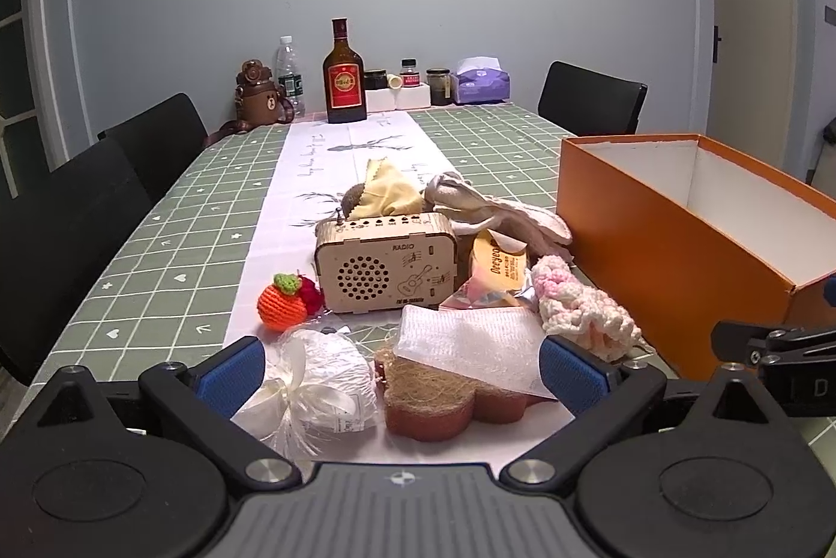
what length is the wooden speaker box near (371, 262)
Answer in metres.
approx. 0.114 m
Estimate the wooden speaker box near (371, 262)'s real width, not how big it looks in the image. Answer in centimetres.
approx. 7.8 cm
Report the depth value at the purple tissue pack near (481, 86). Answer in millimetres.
approx. 1153 mm
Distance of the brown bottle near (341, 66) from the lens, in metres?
approx. 1.001 m
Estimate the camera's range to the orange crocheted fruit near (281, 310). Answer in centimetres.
approx. 34.8 cm
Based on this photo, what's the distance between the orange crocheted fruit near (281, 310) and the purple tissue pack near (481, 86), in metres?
approx. 0.980 m
